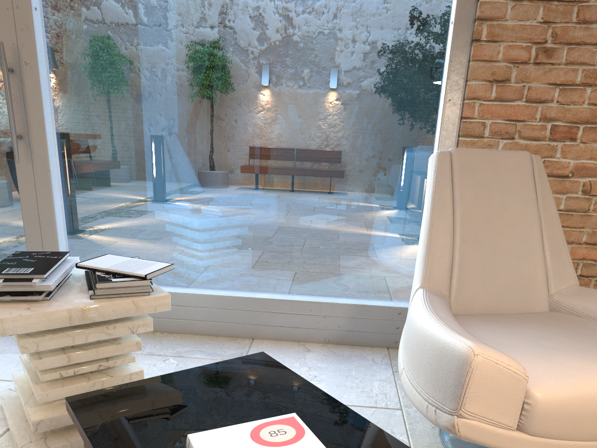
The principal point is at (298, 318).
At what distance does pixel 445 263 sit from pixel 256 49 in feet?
4.25

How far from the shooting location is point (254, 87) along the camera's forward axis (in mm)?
2314

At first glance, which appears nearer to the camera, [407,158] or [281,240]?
[407,158]

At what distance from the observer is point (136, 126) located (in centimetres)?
241

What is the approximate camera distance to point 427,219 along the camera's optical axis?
1.89m

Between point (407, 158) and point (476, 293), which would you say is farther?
point (407, 158)

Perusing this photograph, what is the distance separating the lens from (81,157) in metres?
2.48

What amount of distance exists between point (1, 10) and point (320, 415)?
2305 mm

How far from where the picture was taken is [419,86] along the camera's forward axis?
2.26 m

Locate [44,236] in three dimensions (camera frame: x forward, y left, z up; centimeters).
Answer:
(256, 128, 41)

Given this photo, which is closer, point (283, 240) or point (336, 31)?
point (336, 31)

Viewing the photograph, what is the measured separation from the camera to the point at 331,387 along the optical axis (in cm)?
217

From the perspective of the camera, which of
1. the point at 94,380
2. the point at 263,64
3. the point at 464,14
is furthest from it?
the point at 263,64

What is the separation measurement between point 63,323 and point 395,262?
1596mm

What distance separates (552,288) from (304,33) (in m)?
1.51

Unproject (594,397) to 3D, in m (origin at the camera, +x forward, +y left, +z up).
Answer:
(1.32, -0.77, -0.20)

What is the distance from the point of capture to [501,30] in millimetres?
2083

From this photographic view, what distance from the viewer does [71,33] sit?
2298mm

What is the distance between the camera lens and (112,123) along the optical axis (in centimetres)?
242

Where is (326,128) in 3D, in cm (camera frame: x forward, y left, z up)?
(235, -13, 88)

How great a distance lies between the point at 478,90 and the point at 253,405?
5.61 feet

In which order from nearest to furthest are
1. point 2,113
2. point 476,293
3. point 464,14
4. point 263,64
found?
point 476,293 < point 464,14 < point 263,64 < point 2,113

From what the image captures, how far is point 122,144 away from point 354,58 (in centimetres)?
116
